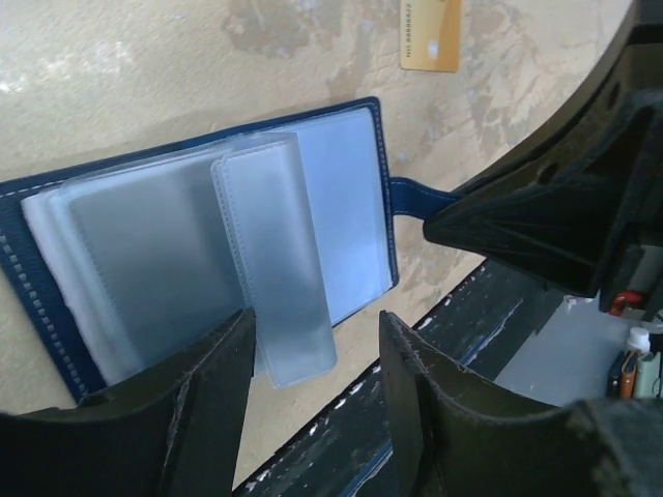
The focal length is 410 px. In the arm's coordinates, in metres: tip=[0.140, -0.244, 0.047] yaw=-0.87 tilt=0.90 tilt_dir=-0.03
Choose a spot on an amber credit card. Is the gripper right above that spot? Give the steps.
Amber credit card: at (429, 21)
Going straight down, the gripper lands at: (302, 312)
Offset right in the picture: about 0.105 m
Offset up in the picture: about 0.130 m
Picture right, in the arm's axes = (cos(yaw), sin(yaw)) = (cos(-0.87), sin(-0.87)) = (0.645, -0.764)
Picture up, in the arm's axes = (-sin(yaw), cos(yaw)) = (0.764, 0.645)
Move = offset right * picture right + offset up * picture up = 0.105 * (0.645, -0.764) + 0.130 * (0.764, 0.645) = (0.167, 0.004) m
Goal = tip + move = (0.140, -0.244) + (0.167, 0.004) = (0.307, -0.240) m
Distance to move = sqrt(0.167^2 + 0.004^2) = 0.167 m
Lined up (within 0.02 m)? 0.167 >= 0.02, so no
